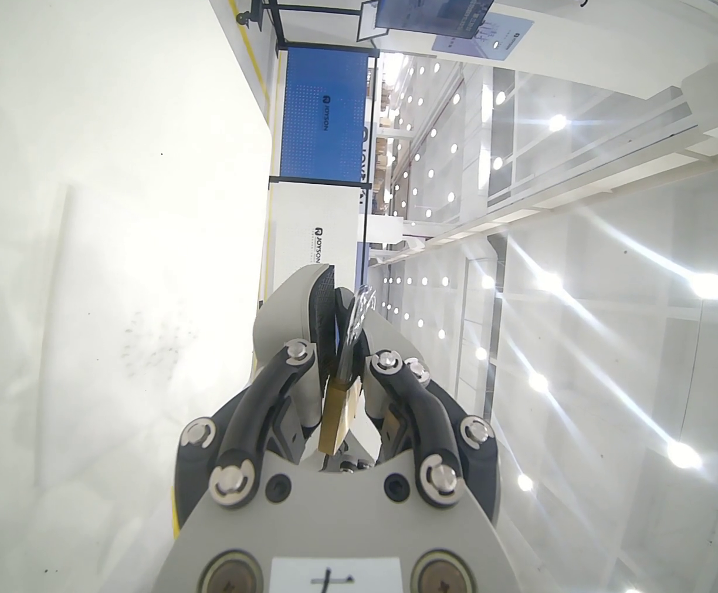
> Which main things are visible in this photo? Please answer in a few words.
Robotic gripper, held object, wall panels, ceiling lights
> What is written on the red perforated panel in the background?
The perforated panel is blue rather than red, and it reads "JOYSON".
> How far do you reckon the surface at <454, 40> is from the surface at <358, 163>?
4.5 ft
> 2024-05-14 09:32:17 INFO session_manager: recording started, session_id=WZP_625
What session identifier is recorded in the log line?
The session identifier recorded is WZP_625.
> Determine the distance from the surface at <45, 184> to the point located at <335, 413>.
0.7 ft
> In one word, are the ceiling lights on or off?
On
